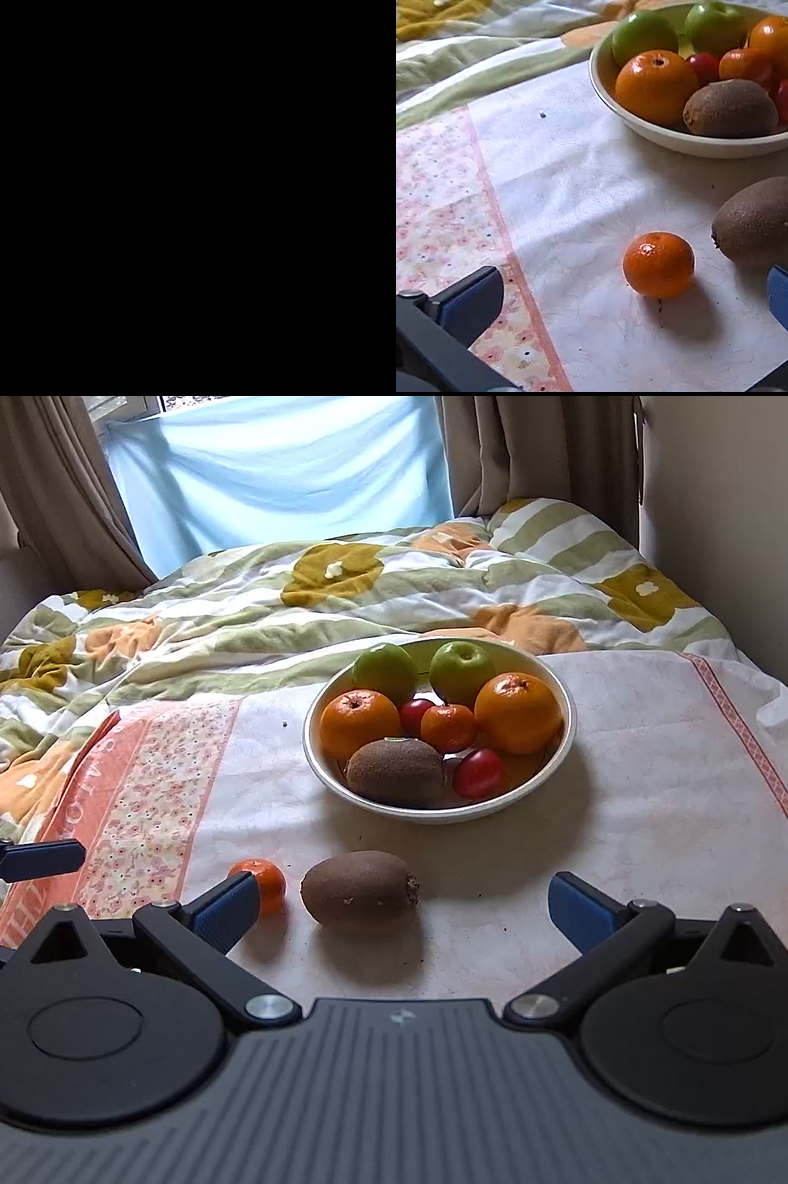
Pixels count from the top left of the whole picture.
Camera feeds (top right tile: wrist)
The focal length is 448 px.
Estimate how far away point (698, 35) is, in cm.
35.2
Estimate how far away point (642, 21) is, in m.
0.339
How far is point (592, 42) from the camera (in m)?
0.722
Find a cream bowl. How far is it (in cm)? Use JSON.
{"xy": [721, 147], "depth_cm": 26.7}
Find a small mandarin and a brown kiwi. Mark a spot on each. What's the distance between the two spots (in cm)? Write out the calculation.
Small mandarin: pixel (659, 265), depth ≈ 22.1 cm
Brown kiwi: pixel (769, 220), depth ≈ 22.7 cm
Difference in the image plane ≈ 6.2 cm
Depth difference = 22.7 − 22.1 = 0.6 cm
Straight-line distance = √(difference in the image plane² + depth difference²) = √(6.2² + 0.6²) = 6.2 cm
